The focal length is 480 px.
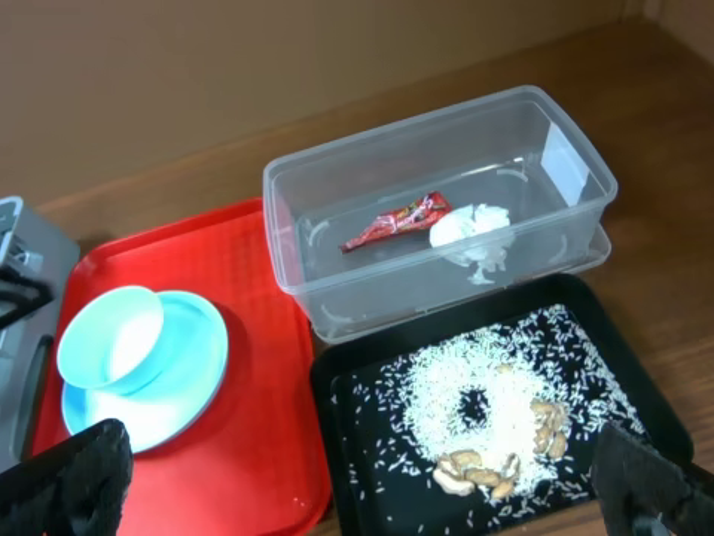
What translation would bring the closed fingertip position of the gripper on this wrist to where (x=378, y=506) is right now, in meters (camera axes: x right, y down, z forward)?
(0.017, 0.163, 0.304)

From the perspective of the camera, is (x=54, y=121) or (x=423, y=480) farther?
(x=54, y=121)

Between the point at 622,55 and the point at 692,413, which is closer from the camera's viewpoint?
the point at 692,413

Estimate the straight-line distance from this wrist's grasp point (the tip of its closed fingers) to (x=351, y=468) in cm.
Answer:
35.4

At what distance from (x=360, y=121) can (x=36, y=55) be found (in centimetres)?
41.8

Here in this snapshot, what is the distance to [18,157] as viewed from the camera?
688mm

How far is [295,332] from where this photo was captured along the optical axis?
0.514m

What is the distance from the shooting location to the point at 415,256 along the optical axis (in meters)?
0.422

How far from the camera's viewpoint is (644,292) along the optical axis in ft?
1.510

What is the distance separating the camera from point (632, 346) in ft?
1.418

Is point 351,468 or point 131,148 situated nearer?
point 351,468

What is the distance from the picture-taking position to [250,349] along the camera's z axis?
514mm

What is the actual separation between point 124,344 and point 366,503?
12.71 inches

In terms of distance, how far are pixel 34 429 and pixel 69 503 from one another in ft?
1.749

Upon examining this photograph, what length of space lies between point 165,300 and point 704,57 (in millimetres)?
759

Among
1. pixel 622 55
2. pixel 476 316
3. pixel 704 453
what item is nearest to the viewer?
pixel 704 453

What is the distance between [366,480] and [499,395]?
0.138m

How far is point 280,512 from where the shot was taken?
0.412 m

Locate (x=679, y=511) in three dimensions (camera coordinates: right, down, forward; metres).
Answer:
(0.047, 0.036, 0.070)

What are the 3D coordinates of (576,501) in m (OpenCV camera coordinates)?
(0.171, 0.181, 0.371)

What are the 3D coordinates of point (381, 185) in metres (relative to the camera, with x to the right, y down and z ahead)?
(0.030, -0.099, 0.579)

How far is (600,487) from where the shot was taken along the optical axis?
92 millimetres

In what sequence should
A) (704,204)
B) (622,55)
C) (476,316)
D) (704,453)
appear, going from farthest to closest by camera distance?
(622,55) → (704,204) → (476,316) → (704,453)

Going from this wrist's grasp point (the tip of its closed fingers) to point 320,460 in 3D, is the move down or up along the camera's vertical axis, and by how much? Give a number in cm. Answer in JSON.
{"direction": "down", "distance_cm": 13.7}

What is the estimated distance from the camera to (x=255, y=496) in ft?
1.391

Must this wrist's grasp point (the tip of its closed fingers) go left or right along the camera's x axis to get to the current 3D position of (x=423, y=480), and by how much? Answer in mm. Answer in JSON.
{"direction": "right", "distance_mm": 55}
